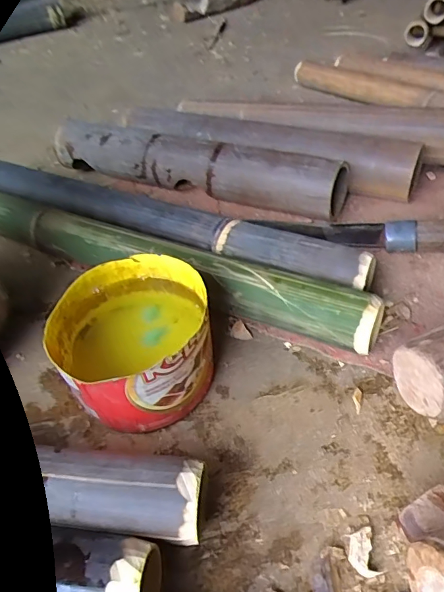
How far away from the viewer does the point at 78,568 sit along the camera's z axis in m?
0.310

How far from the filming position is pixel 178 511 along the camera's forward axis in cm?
33.9

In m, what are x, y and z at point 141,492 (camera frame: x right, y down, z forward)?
(-0.061, 0.149, 0.346)

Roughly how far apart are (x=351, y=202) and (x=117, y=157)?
0.384 m

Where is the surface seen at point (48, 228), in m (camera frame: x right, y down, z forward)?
(-0.235, -0.091, 0.617)

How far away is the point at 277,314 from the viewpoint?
0.484 meters

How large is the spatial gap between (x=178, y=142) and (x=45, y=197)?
8.60 inches

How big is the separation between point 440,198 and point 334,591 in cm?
53.2

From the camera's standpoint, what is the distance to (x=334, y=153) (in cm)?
63.6

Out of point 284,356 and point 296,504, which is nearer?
point 296,504

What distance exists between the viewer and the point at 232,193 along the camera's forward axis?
673 mm

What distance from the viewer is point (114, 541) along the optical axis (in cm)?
32.7

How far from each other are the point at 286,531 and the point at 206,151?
51.2 centimetres

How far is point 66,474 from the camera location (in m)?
0.357

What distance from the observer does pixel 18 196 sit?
692 mm

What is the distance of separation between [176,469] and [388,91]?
80.0 centimetres

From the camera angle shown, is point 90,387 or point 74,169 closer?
point 90,387

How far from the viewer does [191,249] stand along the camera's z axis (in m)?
0.549

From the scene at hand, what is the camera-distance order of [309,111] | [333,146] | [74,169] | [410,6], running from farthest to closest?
[410,6] → [74,169] → [309,111] → [333,146]

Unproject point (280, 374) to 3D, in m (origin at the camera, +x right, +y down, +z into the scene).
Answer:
(0.062, 0.083, 0.483)

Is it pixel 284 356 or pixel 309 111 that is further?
pixel 309 111

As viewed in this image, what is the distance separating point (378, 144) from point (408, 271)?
196 mm

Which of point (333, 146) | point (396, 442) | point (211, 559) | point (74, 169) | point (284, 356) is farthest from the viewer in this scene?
point (74, 169)
